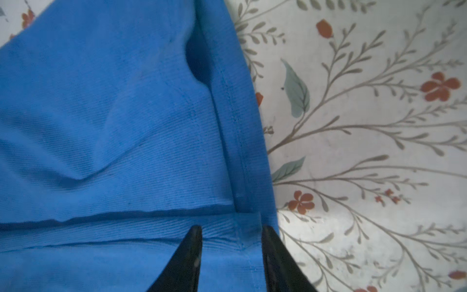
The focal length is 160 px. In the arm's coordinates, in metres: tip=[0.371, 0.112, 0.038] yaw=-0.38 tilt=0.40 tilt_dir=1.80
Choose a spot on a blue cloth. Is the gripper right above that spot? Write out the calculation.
Blue cloth: at (133, 156)
Going straight down, the gripper lands at: (234, 222)
Offset right in the image ≈ -0.072 m
Offset up in the image ≈ 0.038 m
Image right, in the arm's axes = (cos(yaw), sin(yaw)) = (cos(-0.38), sin(-0.38)) = (0.929, -0.371)
Image up, in the arm's axes = (-sin(yaw), cos(yaw)) = (0.371, 0.929)
Move = offset right × image right + offset up × image up = -0.072 × (0.929, -0.371) + 0.038 × (0.371, 0.929) = (-0.053, 0.062) m
Goal = tip + move = (0.371, 0.112) + (-0.053, 0.062) = (0.318, 0.174) m
Distance to move = √((-0.053)² + 0.062²) = 0.082 m
Lined up (within 0.02 m)? 0.082 ≥ 0.02, so no
